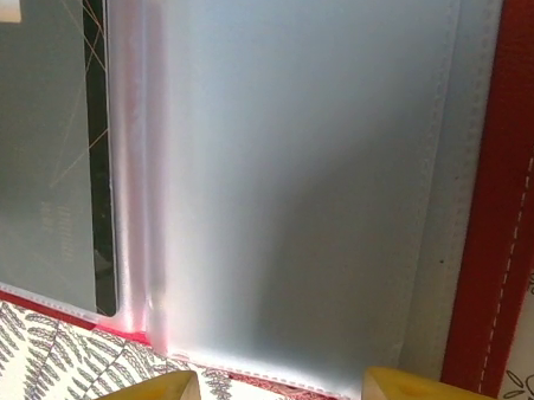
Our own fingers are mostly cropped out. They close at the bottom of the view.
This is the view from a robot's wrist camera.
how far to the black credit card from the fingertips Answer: ~101mm
